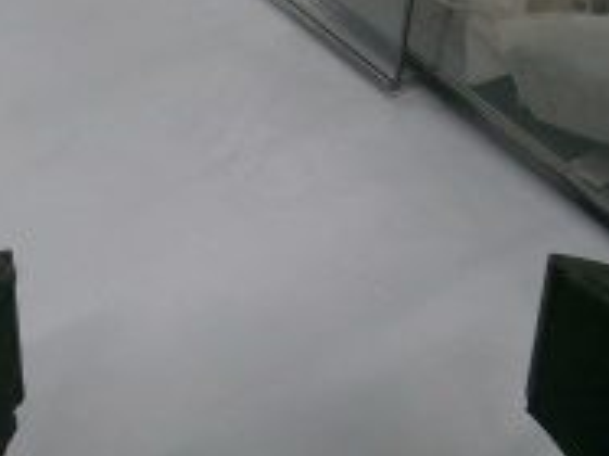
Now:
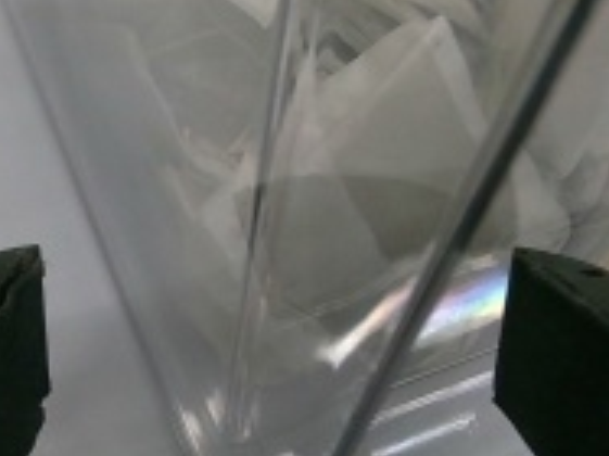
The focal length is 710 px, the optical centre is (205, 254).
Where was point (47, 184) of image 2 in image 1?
out of view
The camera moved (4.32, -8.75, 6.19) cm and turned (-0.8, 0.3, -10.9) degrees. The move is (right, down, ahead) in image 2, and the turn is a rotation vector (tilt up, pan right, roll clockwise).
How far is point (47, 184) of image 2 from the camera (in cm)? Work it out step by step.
Match in image 1: out of view, so can't triangulate
Estimated depth ≈ 16.5 cm
